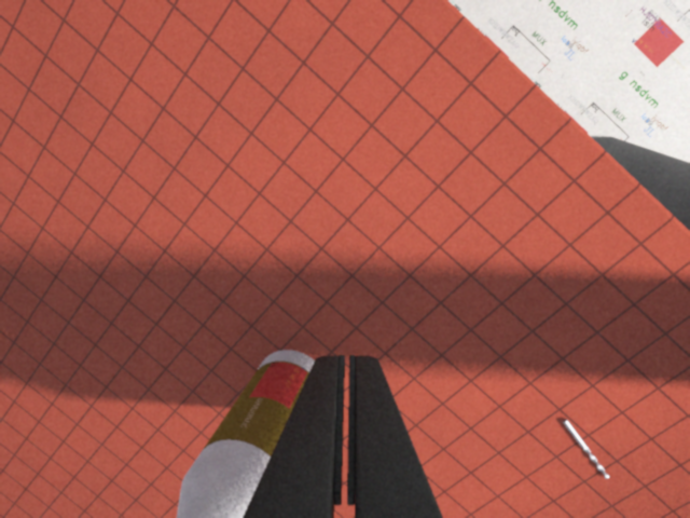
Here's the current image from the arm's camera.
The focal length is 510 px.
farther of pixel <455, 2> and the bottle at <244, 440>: pixel <455, 2>
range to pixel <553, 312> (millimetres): 307
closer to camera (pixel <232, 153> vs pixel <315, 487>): pixel <315, 487>
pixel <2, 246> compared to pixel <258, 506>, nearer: pixel <258, 506>
